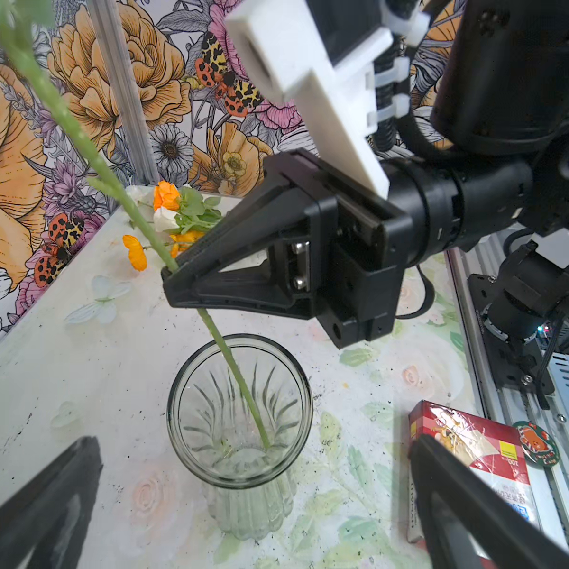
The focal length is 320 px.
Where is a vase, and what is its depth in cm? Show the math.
Location: (234, 481)
Endpoints: (167, 419), (301, 449)
Size in pixels = √((301 − 167)² + (449 − 419)²) = 137 px
True size ≈ 8.9 cm
Depth = focal length × true size ÷ size in pixels = 320 × 8.9 ÷ 137 = 20.8 cm
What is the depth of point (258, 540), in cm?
33.7
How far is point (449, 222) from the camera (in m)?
0.164
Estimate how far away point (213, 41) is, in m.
0.623
